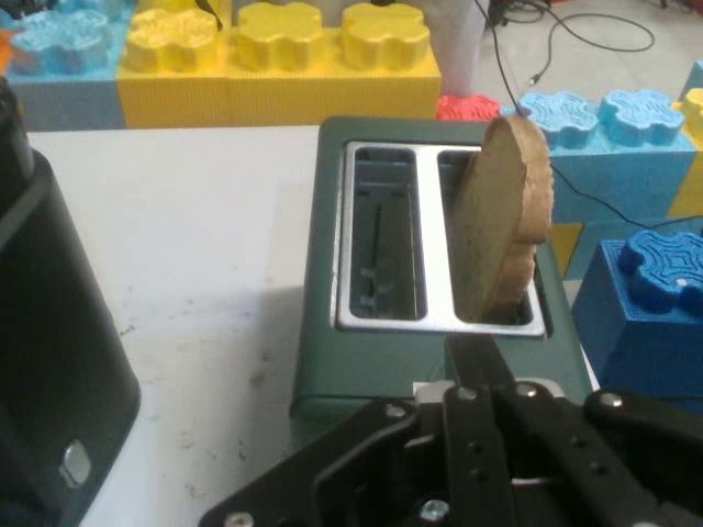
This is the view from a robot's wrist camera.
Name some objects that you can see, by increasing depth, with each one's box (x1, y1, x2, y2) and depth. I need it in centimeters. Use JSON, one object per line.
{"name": "bread slice", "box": [447, 116, 554, 322], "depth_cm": 31.6}
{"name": "green toaster", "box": [291, 117, 591, 445], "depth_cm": 40.2}
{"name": "blue toy block", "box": [572, 231, 703, 399], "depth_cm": 85.6}
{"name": "light blue toy block", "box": [11, 10, 112, 76], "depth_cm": 89.4}
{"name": "blue toy block", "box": [4, 0, 135, 131], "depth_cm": 90.7}
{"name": "yellow toy block", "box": [116, 9, 231, 128], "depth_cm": 92.0}
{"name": "yellow toy block", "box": [230, 3, 440, 125], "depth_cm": 93.5}
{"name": "light blue toy block", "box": [0, 10, 20, 31], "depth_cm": 94.6}
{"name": "light blue toy block", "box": [521, 91, 599, 149], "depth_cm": 109.5}
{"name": "light blue toy block", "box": [598, 89, 685, 146], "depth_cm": 109.6}
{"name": "blue toy block", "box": [520, 90, 695, 223], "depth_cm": 109.8}
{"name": "red toy block", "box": [436, 94, 500, 122], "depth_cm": 111.0}
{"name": "light blue toy block", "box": [565, 217, 703, 280], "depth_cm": 122.8}
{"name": "yellow toy block", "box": [551, 223, 583, 278], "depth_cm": 123.2}

